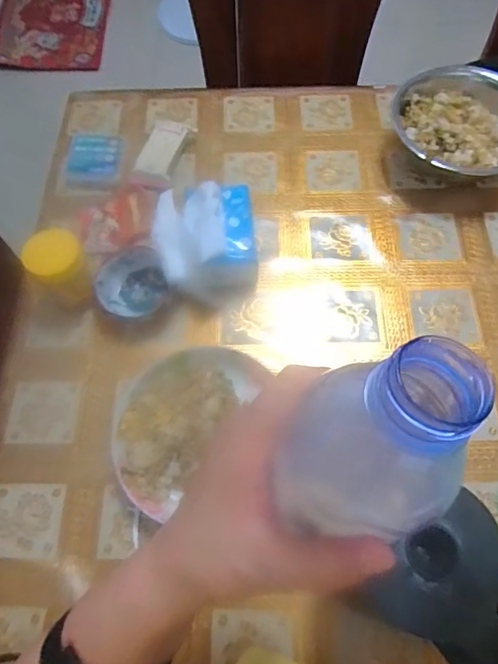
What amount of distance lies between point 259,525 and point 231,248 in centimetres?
40.8

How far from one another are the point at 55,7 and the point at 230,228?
87.31 inches

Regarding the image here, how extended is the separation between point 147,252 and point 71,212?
14.9 centimetres

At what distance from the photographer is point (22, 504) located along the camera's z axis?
0.51 m

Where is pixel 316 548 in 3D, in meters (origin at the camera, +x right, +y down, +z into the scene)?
(0.026, 0.082, 0.176)

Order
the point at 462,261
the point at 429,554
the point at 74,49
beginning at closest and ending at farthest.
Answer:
the point at 429,554 → the point at 462,261 → the point at 74,49

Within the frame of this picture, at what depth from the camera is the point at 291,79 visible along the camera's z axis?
103.6cm

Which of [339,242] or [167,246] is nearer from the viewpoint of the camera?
[167,246]

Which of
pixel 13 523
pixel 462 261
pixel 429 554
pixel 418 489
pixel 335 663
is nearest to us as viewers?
pixel 418 489

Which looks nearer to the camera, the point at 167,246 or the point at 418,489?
the point at 418,489

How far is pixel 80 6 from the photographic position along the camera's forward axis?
2179 millimetres

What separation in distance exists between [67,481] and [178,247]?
295mm

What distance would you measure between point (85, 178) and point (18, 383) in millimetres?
304

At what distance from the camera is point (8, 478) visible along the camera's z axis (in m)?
0.52

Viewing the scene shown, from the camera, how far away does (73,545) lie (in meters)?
0.49

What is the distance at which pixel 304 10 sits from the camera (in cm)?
94.5

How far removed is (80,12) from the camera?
85.50 inches

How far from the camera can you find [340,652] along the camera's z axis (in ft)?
1.48

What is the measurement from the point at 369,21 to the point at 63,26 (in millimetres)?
1703

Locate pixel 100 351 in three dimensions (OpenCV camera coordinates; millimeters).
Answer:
(-183, 24, 576)

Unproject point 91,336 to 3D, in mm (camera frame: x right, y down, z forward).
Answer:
(-197, 6, 584)

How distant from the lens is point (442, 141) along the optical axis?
671mm

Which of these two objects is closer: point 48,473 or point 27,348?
point 48,473
